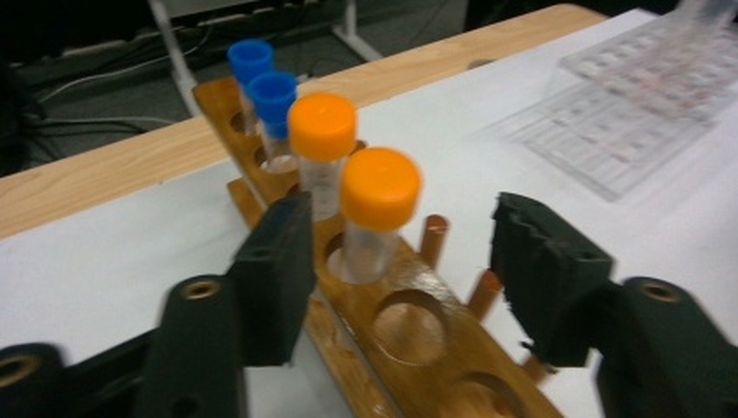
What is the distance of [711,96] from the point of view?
23.0 centimetres

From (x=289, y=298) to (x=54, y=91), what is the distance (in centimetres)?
188.5

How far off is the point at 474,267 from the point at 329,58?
160.0cm

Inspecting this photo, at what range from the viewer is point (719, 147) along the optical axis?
0.305 meters

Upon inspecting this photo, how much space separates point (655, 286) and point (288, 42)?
1901 millimetres

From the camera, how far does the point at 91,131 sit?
1.311 meters

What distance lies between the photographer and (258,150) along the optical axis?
165 millimetres

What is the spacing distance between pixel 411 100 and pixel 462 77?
68 millimetres

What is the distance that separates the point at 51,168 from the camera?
1.011 ft

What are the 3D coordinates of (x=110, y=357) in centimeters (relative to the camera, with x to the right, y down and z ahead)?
(-4.2, 2.4, 6.1)

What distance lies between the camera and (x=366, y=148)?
102 mm

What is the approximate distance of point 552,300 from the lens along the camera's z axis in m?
0.074

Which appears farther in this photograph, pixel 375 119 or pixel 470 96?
pixel 470 96

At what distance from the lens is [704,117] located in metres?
0.328

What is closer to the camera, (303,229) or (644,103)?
(303,229)

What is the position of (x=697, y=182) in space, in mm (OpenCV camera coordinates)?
(244, -21, 279)

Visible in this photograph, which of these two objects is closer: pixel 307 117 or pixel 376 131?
pixel 307 117
